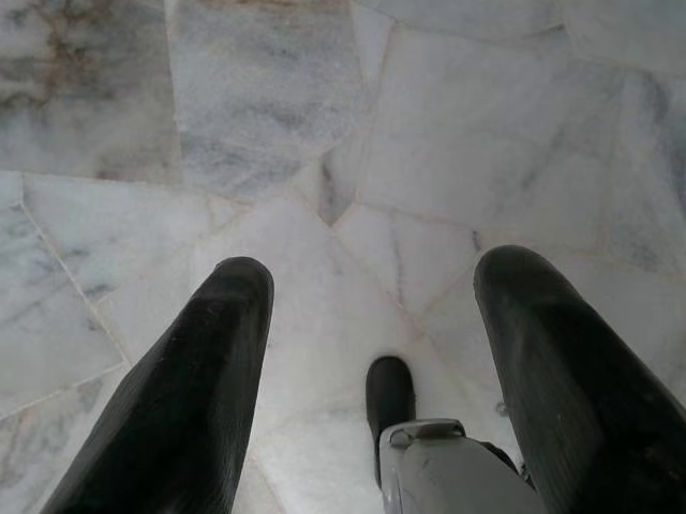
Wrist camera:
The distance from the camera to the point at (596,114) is 68 cm.
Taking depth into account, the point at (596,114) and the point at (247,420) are 77 cm apart.
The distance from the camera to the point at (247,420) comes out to 8 cm.
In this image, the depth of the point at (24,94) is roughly 71 cm.
